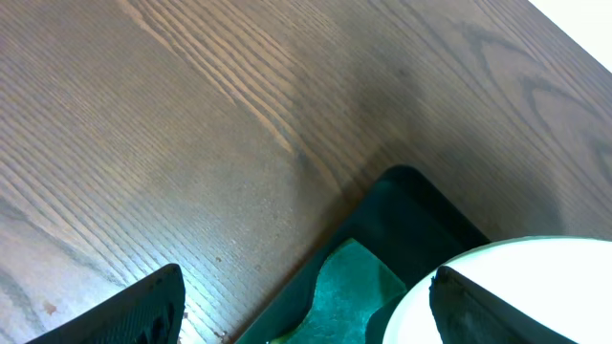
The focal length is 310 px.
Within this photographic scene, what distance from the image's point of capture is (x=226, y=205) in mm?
285

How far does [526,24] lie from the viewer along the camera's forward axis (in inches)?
15.02

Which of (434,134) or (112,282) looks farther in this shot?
(434,134)

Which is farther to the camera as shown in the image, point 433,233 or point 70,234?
point 433,233

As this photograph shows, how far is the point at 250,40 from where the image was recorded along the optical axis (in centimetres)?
31.7

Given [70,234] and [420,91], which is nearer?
[70,234]

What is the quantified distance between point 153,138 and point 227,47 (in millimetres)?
115

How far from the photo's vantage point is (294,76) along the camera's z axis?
0.318 metres

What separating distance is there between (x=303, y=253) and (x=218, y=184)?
0.333 ft

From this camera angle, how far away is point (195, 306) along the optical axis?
0.267m

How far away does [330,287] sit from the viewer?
0.861 feet

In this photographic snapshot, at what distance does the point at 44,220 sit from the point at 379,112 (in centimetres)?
32.2

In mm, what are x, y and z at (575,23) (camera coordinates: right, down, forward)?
(327, -183, 378)

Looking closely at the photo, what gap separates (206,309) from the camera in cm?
26.8

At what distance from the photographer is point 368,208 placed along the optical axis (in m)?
0.301

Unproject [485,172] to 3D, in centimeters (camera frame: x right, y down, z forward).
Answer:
(19.2, 0.0, 33.6)

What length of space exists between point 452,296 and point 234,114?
10.26 inches
